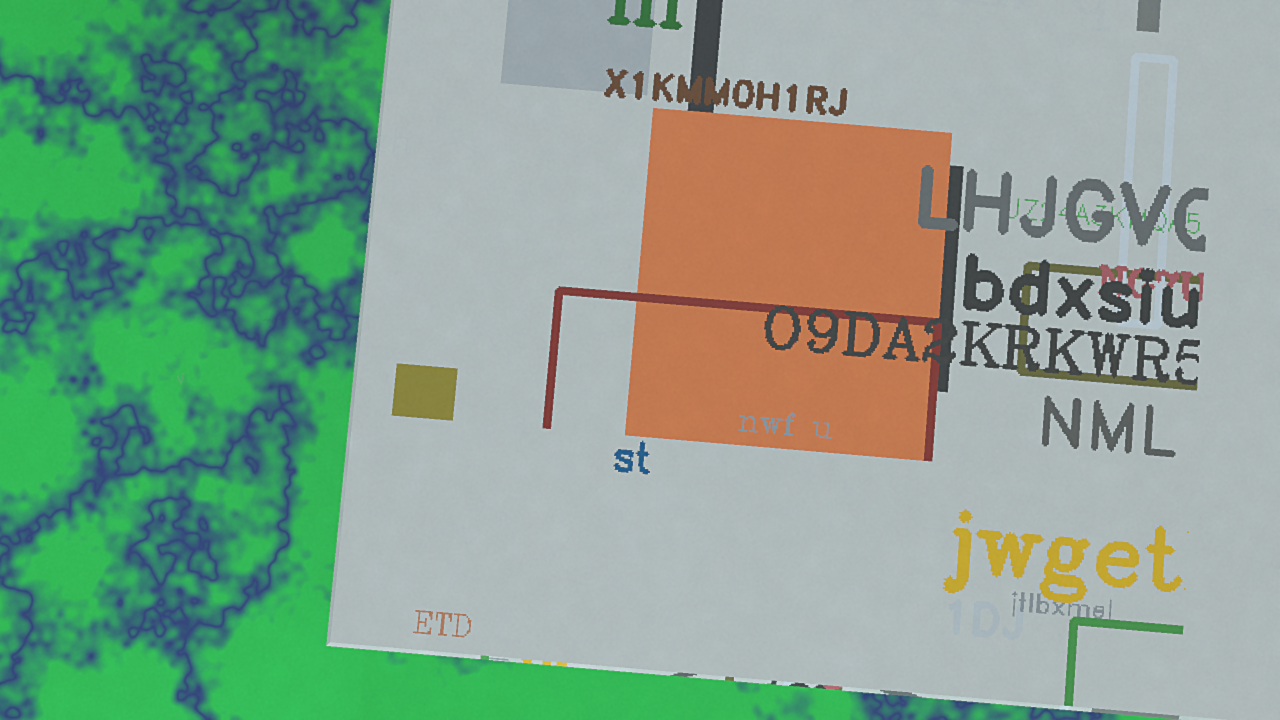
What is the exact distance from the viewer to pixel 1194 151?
16.75 inches

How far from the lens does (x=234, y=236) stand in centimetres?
48.3

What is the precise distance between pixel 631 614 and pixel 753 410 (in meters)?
0.047

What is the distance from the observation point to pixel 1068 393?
42.0 centimetres

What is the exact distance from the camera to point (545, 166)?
1.396ft

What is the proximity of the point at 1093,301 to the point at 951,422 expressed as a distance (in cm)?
3.8

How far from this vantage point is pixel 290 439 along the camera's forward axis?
0.478 m

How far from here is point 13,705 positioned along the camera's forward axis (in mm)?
472

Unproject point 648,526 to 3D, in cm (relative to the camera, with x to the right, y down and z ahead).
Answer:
(0.2, 3.3, 41.8)

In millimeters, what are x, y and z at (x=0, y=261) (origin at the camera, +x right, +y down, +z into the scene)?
(-147, -23, 482)

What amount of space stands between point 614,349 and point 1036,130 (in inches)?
3.80

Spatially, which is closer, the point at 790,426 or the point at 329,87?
the point at 790,426

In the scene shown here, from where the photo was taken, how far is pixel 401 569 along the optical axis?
417mm

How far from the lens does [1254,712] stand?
16.29 inches

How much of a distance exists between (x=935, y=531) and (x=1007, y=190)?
7.1 centimetres

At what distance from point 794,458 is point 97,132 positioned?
0.605 feet

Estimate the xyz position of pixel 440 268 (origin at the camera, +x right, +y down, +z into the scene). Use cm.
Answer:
(-4.0, -1.8, 42.3)

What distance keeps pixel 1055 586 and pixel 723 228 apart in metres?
0.097

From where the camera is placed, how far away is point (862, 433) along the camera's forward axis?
420mm

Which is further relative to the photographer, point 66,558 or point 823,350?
point 66,558
